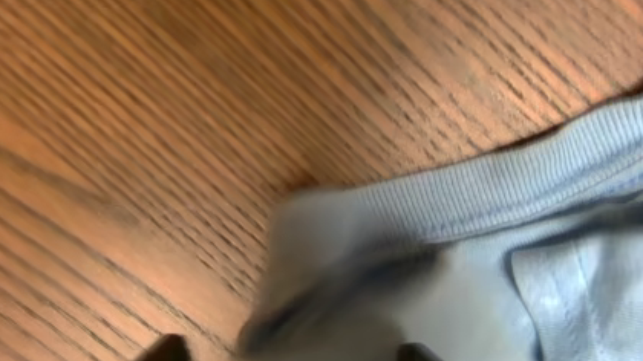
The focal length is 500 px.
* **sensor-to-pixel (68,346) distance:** 147mm
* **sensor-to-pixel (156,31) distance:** 129mm
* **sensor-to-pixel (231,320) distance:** 144mm
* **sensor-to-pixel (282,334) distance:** 144mm
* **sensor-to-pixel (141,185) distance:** 137mm
